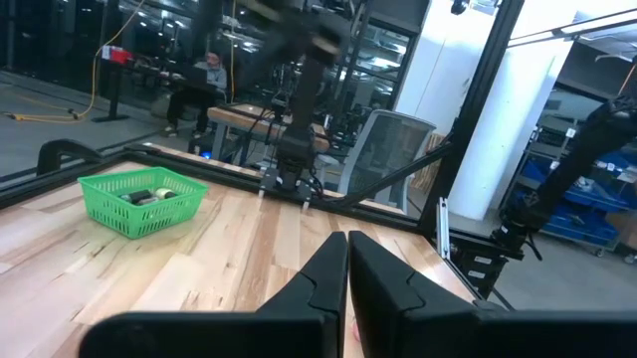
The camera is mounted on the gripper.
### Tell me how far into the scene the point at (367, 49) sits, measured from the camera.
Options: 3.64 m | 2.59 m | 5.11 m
3.64 m

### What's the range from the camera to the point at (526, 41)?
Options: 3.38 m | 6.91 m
3.38 m

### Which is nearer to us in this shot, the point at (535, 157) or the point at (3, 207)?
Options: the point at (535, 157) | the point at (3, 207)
the point at (3, 207)

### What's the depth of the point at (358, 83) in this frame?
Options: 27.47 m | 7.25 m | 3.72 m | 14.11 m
3.72 m

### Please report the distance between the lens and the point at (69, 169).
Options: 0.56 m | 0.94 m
0.56 m

